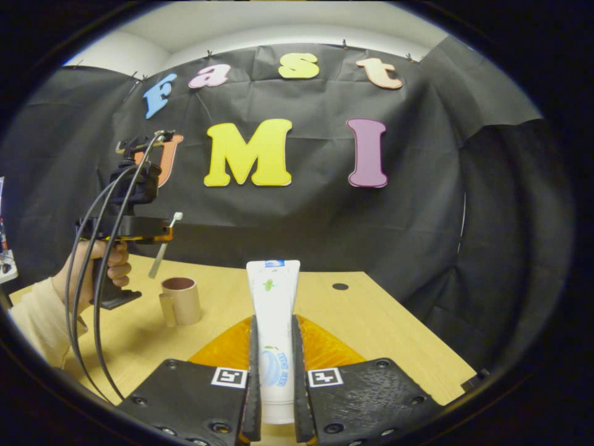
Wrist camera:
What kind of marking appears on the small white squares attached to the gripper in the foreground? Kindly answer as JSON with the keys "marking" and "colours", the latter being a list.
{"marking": "square fiducial-style pattern", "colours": ["black", "white"]}
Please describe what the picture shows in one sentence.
A gripper holds a white tube above a table with a mug on it, while a person's hand at the left holds another device with a toothbrush, in front of a dark backdrop decorated with colourful letters.
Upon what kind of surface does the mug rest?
A light wooden tabletop
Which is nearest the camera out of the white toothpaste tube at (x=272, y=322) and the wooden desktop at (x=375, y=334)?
the white toothpaste tube
